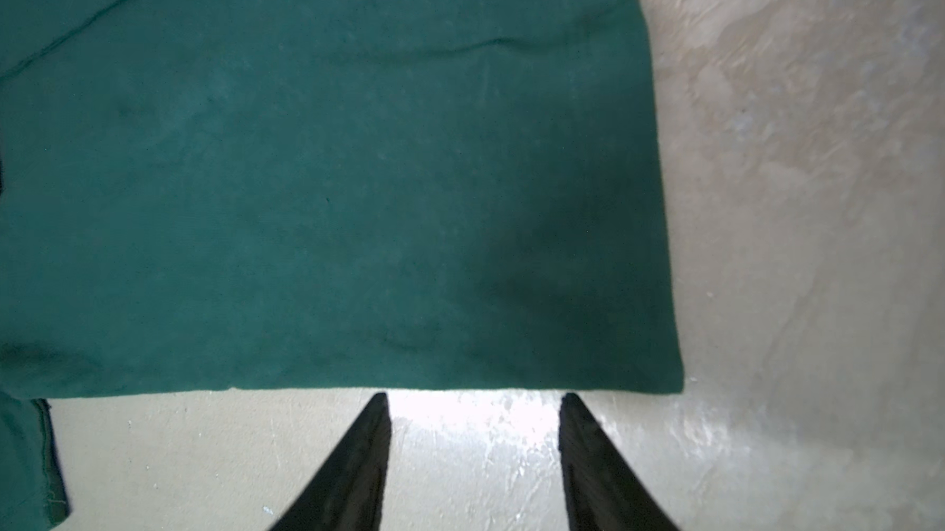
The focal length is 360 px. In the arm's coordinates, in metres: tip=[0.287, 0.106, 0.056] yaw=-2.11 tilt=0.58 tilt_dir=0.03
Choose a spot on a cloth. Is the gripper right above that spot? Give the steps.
Cloth: at (328, 160)
Spot straight below the gripper: (510, 364)
Error right in the image ≈ -0.077 m
Error up in the image ≈ 0.075 m
Image right, in the arm's axes = (cos(yaw), sin(yaw)) = (cos(-2.11), sin(-2.11)) = (-0.513, -0.858)
Image up, in the arm's axes = (-sin(yaw), cos(yaw)) = (0.858, -0.513)
Move = error right · image right + error up · image up = -0.077 · (-0.513, -0.858) + 0.075 · (0.858, -0.513) = (0.104, 0.028) m
Target = tip + move = (0.287, 0.106) + (0.104, 0.028) = (0.391, 0.134) m
Length of the move = √(0.104² + 0.028²) = 0.108 m
Lined up (within 0.02 m)? 0.108 ≥ 0.02, so no
